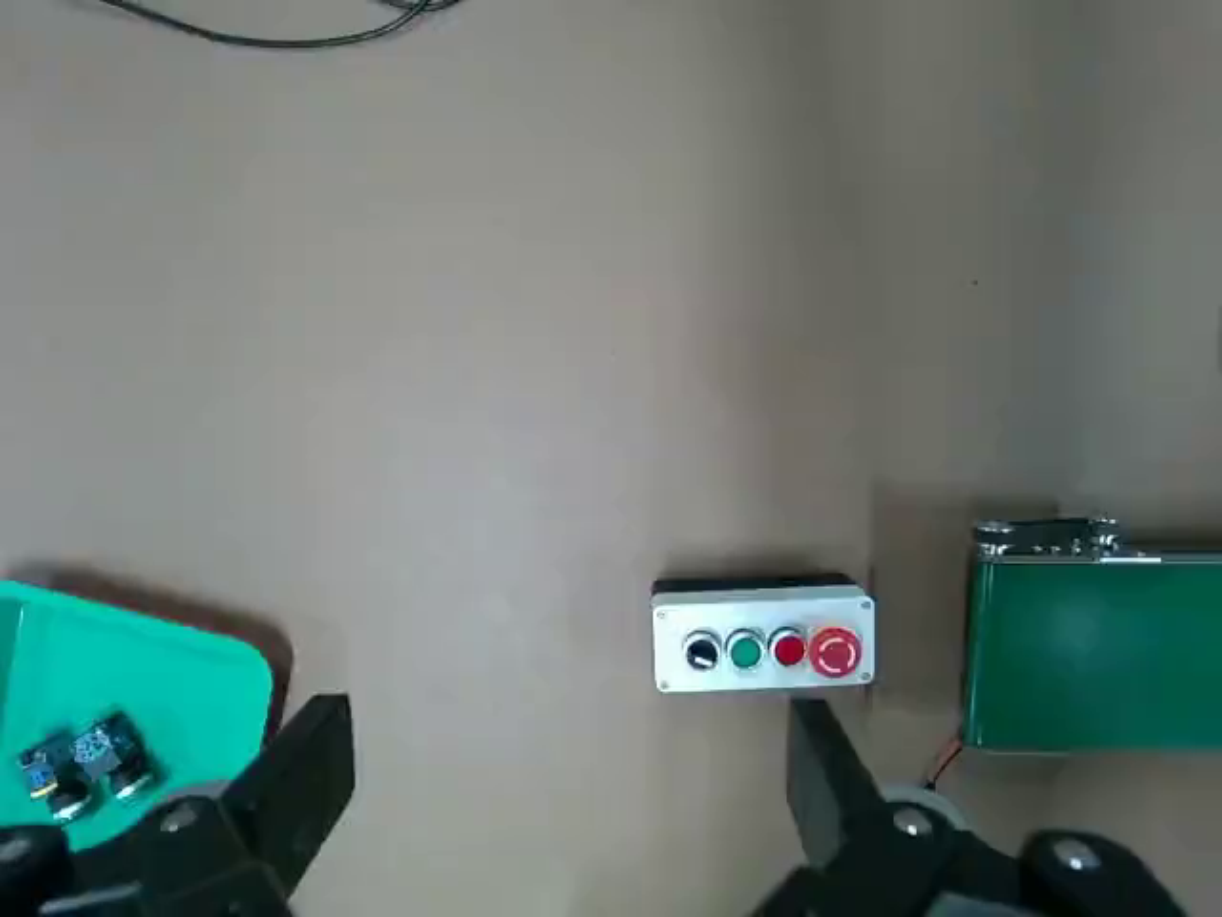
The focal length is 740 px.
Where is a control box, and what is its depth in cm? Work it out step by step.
Position in the image: (722, 639)
Edges: (654, 638), (874, 630)
Apparent size = sqrt((874 - 654)**2 + (638 - 630)**2) = 220 px
True size ~ 16.9 cm
Depth = focal length * true size / apparent size = 740 * 16.9 / 220 = 56.8 cm
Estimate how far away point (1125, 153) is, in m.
0.578
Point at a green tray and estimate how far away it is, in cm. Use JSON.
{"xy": [83, 660], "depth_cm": 66.3}
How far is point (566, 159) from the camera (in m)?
0.592
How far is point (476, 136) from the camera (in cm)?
59.1
